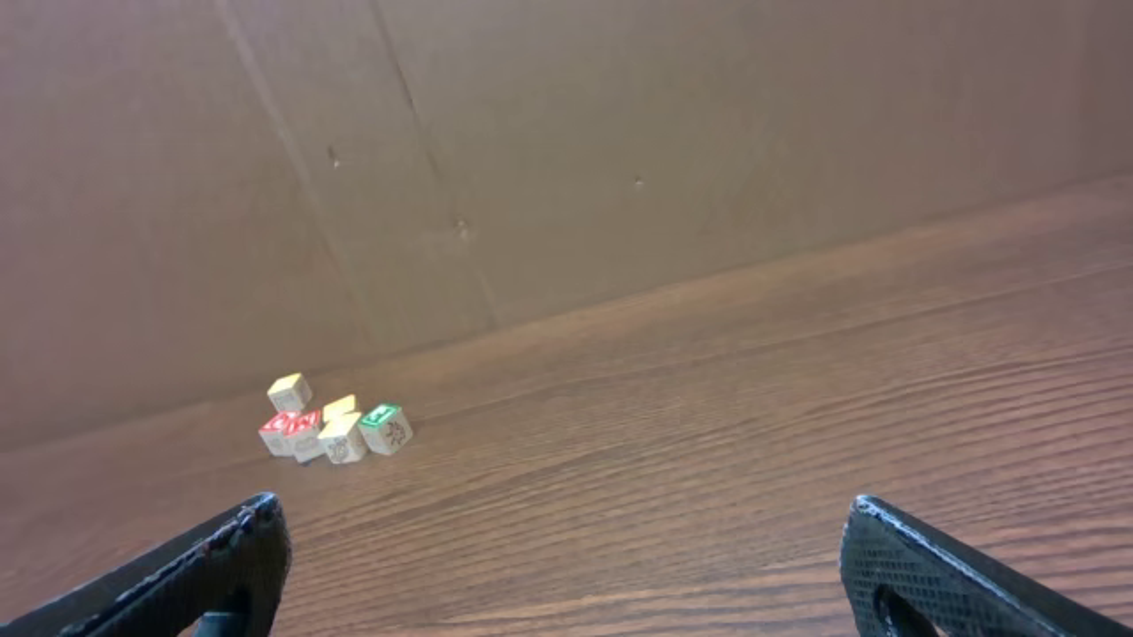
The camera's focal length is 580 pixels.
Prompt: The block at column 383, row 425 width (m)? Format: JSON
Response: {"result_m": 0.038}

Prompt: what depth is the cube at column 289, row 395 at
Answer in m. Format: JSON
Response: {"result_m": 0.607}

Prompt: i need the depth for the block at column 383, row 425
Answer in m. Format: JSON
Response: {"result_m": 0.479}

